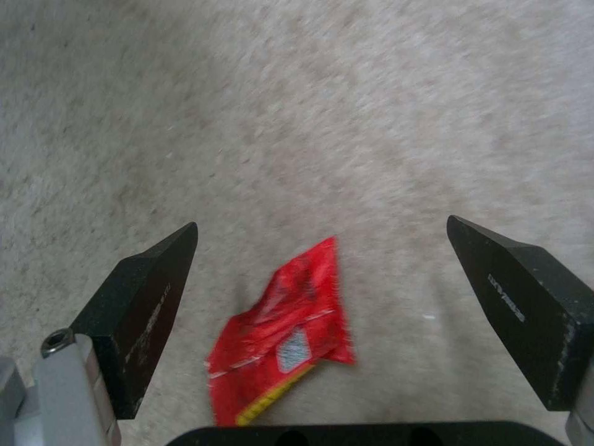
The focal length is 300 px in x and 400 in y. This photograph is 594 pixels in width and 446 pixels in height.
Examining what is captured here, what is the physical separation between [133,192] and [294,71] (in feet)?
0.343

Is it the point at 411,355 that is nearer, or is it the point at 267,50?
the point at 411,355

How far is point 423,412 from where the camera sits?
0.443 feet

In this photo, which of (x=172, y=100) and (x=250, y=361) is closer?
(x=250, y=361)

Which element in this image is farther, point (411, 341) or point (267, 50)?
point (267, 50)

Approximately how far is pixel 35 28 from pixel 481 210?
0.274 meters

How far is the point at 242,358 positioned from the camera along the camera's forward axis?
130 mm

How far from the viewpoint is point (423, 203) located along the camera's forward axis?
0.525 ft

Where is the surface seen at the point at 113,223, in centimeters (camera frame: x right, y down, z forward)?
(-9.7, 0.0, 15.6)

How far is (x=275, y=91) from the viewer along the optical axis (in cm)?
17.7

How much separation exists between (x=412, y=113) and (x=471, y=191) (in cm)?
4.6

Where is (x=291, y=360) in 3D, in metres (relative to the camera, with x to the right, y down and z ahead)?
(-0.003, 0.044, 0.129)

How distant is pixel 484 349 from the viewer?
0.141m

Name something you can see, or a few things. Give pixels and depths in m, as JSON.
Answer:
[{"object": "red snack wrapper", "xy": [285, 334], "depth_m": 0.132}]

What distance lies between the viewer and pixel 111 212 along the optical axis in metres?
0.157

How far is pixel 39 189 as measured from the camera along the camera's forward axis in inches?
6.30

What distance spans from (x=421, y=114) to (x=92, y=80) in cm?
19.5

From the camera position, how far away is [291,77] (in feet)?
0.588
